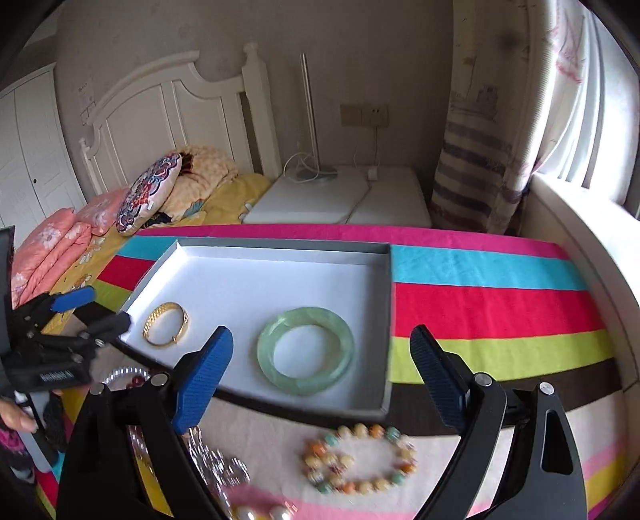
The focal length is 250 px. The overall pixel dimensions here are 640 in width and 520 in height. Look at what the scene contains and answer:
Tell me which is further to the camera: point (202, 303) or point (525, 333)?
point (202, 303)

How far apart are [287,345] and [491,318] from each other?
7.85 inches

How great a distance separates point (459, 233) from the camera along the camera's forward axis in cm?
30.3

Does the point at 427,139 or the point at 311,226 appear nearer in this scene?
the point at 311,226

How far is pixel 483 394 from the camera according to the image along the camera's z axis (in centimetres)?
5.9

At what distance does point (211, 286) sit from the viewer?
10.81 inches

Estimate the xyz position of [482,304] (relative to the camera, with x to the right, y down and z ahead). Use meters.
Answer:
(0.165, 0.040, 0.214)

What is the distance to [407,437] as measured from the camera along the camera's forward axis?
5.43 inches

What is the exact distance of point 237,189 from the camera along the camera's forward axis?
0.847 metres

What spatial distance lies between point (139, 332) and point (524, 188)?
64.8cm

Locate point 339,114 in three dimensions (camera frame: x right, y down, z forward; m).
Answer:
(0.061, -0.552, 0.782)

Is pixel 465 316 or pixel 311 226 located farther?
pixel 311 226

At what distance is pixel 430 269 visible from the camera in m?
0.259

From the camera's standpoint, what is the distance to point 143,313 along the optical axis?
0.243 m

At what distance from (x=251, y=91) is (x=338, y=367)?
947 mm

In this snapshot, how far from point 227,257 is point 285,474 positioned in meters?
0.258

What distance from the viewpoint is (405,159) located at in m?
0.846
